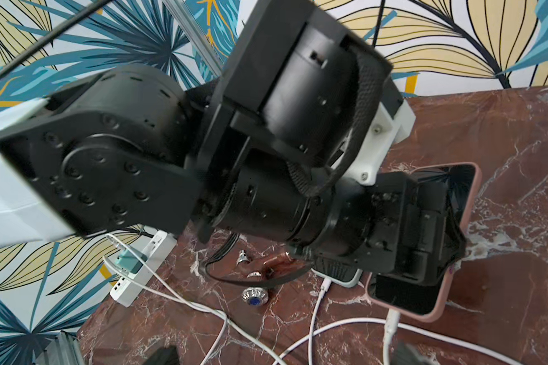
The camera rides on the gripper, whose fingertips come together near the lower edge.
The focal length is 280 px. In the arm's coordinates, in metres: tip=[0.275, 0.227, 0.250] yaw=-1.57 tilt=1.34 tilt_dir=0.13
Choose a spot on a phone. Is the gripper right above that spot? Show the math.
Phone: at (420, 301)
Spot straight below the gripper: below the image
Gap right in the image: about 0.045 m
Gap up in the image: about 0.086 m
Image right, in the arm's axes = (cos(yaw), sin(yaw)) = (cos(-1.57), sin(-1.57)) = (0.001, -1.000)
Image up, in the arm's axes = (-sin(yaw), cos(yaw)) = (1.000, 0.001)
Move = gap right * image right + gap up * image up = 0.045 * (0.001, -1.000) + 0.086 * (1.000, 0.001) = (0.086, -0.045) m
Goal = tip + move = (0.275, 0.227) + (0.086, -0.045) = (0.361, 0.182) m
Length of the move = sqrt(0.086^2 + (-0.045)^2) = 0.097 m
Lined up (within 0.02 m)? 0.097 >= 0.02, so no
